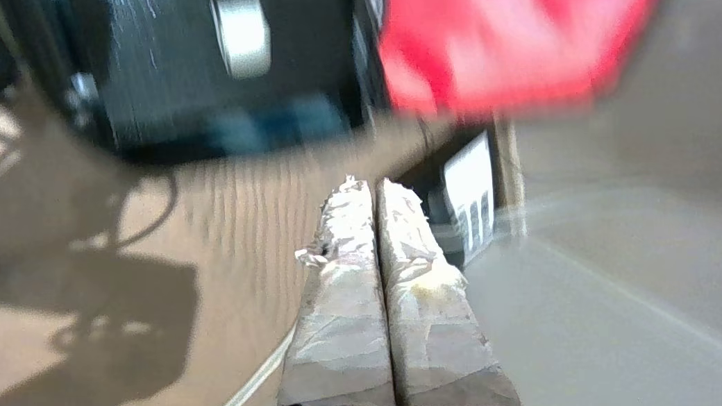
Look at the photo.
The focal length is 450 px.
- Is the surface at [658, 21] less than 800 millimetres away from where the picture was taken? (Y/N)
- Y
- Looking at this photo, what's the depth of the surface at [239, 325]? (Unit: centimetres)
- 54.0 centimetres
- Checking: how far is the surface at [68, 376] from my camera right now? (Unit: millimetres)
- 435 millimetres
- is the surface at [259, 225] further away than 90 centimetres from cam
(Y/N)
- N
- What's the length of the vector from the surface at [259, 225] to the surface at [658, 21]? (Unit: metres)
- 0.404 metres
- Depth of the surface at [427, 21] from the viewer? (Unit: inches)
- 12.0 inches
